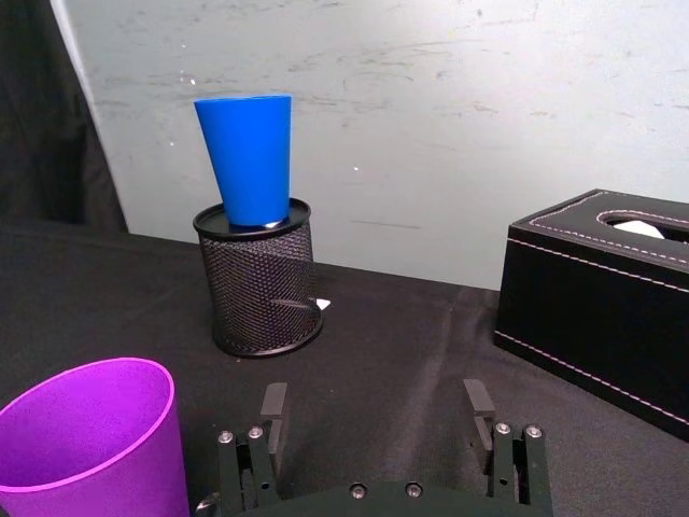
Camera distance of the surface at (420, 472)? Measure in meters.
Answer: 0.22
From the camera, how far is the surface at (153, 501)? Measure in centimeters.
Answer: 14
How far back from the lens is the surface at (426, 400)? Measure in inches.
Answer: 10
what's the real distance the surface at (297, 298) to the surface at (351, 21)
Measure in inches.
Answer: 19
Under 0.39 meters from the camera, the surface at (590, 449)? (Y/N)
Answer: Y.
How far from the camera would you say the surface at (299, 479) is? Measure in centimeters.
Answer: 22
